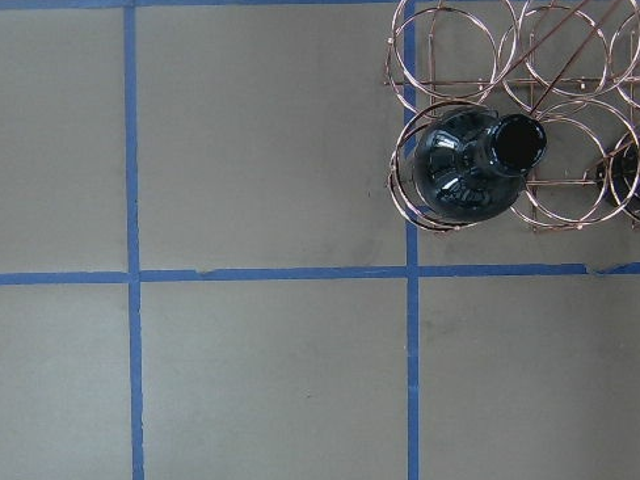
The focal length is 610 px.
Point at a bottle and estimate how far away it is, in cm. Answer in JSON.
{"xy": [487, 143], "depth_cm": 28.4}
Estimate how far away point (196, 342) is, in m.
0.537
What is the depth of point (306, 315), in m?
0.537
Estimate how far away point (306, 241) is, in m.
0.534
